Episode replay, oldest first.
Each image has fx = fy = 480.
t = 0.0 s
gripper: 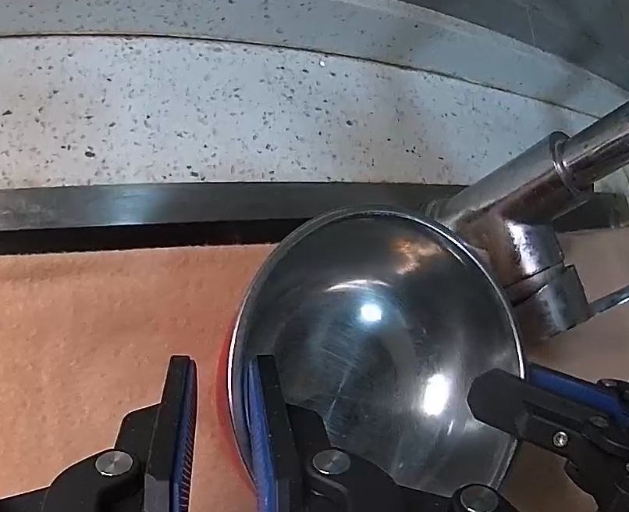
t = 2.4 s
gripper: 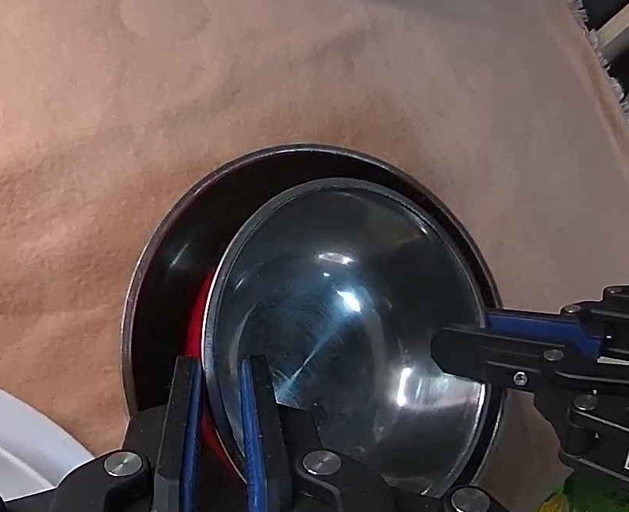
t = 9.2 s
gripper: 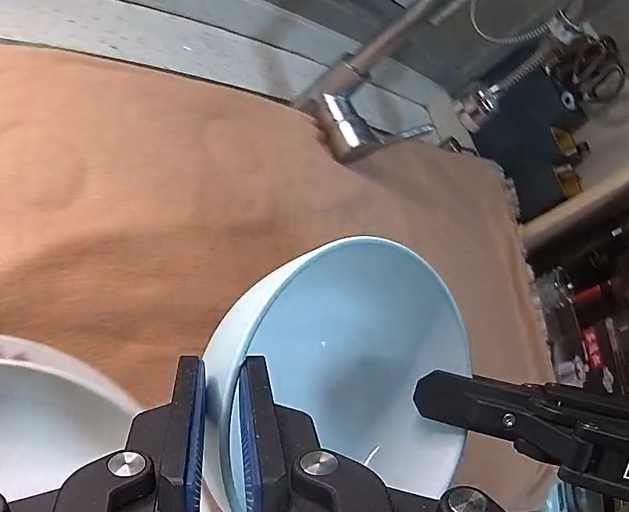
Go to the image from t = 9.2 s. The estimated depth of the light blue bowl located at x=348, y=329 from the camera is 17.7 centimeters.
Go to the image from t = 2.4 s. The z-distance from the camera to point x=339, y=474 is 7.9 centimeters.
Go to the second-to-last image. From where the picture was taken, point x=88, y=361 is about 17.6 centimeters away.
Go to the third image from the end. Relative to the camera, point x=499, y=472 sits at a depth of 14.8 centimeters.
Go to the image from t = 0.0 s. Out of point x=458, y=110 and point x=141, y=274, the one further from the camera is point x=458, y=110.
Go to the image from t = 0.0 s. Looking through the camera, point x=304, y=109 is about 26.9 centimeters away.
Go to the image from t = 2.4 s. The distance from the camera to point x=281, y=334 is 16.2 centimeters.
